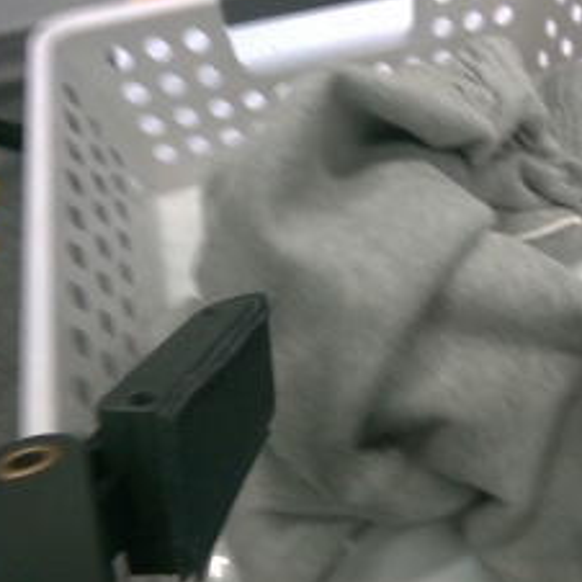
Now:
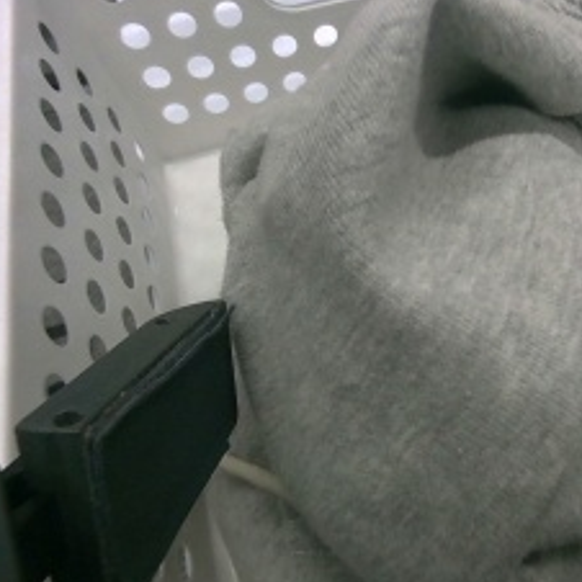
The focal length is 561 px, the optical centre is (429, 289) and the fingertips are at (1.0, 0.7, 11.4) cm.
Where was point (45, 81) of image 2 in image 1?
[69, 127]
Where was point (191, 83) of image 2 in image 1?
[179, 130]
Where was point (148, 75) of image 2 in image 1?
[144, 124]
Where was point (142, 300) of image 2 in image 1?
[140, 295]
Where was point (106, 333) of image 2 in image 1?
[116, 313]
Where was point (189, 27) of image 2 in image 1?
[178, 86]
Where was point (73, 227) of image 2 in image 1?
[90, 233]
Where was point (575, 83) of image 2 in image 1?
[442, 127]
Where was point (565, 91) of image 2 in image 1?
[437, 132]
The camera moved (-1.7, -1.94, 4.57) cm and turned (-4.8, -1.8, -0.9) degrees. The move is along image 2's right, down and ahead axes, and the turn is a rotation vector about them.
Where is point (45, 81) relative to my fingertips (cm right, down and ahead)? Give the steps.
Match in image 1: (69, 127)
Lens distortion: small
With the camera's turn undone = (69, 127) rotated by (4.8, 1.8, 0.9) degrees = (87, 73)
Shift in x = 87 - 45 = 42 px
Pixels from centre = 87 - 429 = -342 px
Depth = (focal length * move right - pixels from centre * move ahead) / shift = (561 * (-1.7) - (-342) * 4.57) / 42 = (-953.7 - (-1562.94)) / 42 = 609.24 / 42 = 14.5 cm
Right of the camera ~ -10.1 cm
Down from the camera ~ -5.4 cm
Offset = (right, down, depth) - fingertips = (-10.1, -5.4, 14.5) - (1.0, 0.7, 11.4) = (-11.1, -6.1, 3.1) cm
Is that point where the fingertips would close? no
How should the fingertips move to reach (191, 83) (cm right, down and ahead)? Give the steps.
Match in image 1: (179, 130)
Lens distortion: small
With the camera's turn undone = (179, 130) rotated by (4.8, 1.8, 0.9) degrees = (196, 77)
Shift in y = 77 - 83 = -6 px, too small to triangulate
Depth by eye ~ 19.3 cm
Right of the camera = (x - centre x) * depth / focal length = (191 - 429) * 19.3 / 561 = -8.2 cm
Down from the camera = (y - centre y) * depth / focal length = (83 - 289) * 19.3 / 561 = -7.1 cm
Offset = (right, down, depth) - fingertips = (-8.2, -7.1, 19.3) - (1.0, 0.7, 11.4) = (-9.2, -7.8, 7.9) cm
Is that point where the fingertips would close? no
